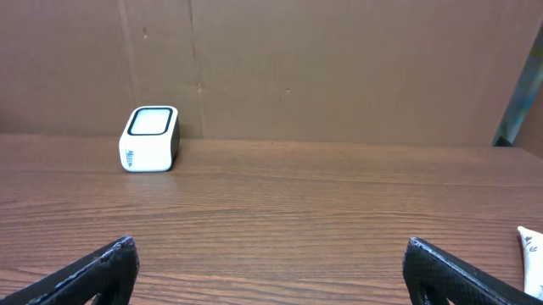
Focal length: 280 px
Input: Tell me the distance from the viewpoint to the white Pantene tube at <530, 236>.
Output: The z-distance from the camera to the white Pantene tube at <530, 236> is 33.8 cm.
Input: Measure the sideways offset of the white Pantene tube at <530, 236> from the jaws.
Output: The left/right gap between the gripper fingers and the white Pantene tube at <530, 236> measures 32.2 cm to the right.
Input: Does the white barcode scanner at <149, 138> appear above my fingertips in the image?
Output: Yes.
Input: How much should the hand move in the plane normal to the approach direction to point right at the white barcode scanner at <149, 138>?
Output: The sideways and vertical offset from the gripper's axis to the white barcode scanner at <149, 138> is 21.3 cm to the left and 10.9 cm down.
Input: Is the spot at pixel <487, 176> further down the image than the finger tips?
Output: No.
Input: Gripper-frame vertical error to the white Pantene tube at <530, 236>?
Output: In the gripper's frame, the vertical correction needed to align with the white Pantene tube at <530, 236> is 16.5 cm down.
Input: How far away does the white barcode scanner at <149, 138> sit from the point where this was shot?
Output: Judging by eye, the white barcode scanner at <149, 138> is 48.4 cm from the camera.
